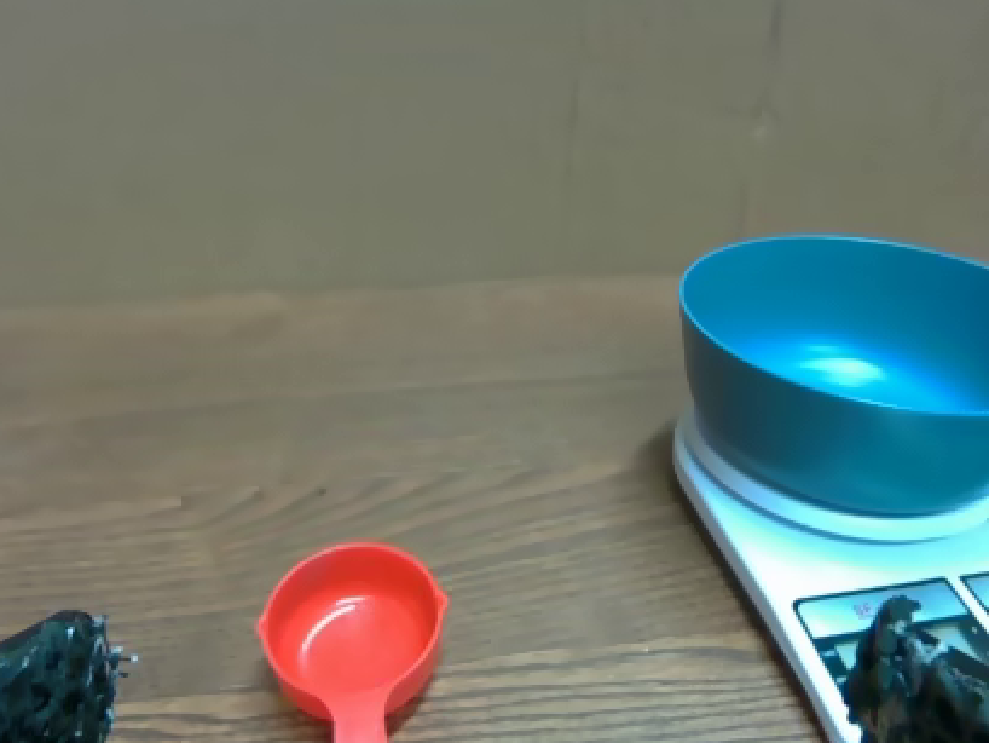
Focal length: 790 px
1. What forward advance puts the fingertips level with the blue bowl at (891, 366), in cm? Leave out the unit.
30
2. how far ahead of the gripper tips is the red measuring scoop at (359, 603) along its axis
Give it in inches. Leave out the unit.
7
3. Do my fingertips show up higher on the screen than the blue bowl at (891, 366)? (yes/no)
no
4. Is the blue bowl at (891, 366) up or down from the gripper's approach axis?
down
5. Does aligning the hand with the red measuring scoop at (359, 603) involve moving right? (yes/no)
no
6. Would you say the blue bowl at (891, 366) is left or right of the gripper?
right
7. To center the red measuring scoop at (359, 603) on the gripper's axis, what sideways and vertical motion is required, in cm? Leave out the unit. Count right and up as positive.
(-5, -14)
